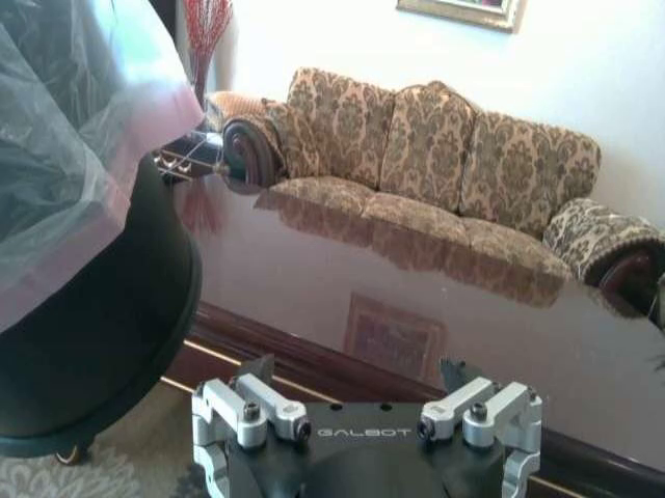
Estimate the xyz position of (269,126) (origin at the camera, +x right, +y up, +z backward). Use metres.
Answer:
(-0.388, 0.566, -2.001)

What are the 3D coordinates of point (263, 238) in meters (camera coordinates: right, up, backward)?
(-0.223, 0.036, -1.050)

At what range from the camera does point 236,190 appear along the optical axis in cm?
140.6

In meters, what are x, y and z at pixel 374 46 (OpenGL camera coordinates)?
(0.291, 1.155, -2.506)

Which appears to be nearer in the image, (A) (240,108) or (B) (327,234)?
(B) (327,234)

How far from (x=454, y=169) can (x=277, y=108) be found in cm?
116.5

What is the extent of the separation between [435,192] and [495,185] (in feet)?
1.192

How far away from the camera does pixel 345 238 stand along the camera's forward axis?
1210 mm

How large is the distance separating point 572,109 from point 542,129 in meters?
0.376

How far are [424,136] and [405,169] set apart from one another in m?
0.202

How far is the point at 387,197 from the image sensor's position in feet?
6.866

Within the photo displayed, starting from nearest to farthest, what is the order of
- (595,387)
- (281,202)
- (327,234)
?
(595,387)
(327,234)
(281,202)

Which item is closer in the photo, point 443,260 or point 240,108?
point 443,260

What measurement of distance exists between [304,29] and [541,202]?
191.7 cm

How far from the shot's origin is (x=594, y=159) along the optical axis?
2023mm

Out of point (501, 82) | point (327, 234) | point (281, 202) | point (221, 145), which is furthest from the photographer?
point (501, 82)

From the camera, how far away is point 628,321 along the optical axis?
109.3 cm

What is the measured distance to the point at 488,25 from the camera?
90.63 inches

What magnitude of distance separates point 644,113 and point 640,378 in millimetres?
2073

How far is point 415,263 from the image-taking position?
114.7 centimetres

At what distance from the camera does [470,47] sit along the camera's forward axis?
2.359 m

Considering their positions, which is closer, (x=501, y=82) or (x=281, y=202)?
(x=281, y=202)

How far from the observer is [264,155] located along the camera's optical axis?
75.52 inches
